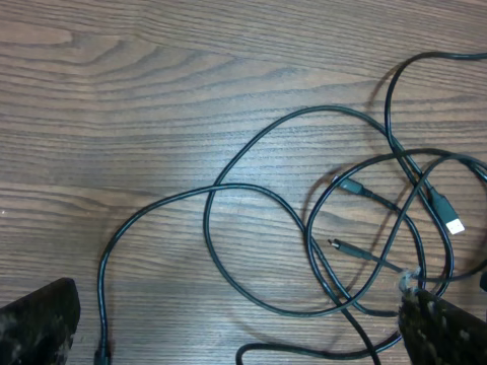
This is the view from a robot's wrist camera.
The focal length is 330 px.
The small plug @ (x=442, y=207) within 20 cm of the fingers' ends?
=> Nope
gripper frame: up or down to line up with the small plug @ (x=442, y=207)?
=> Down
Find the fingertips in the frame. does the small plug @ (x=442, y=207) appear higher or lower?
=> Higher
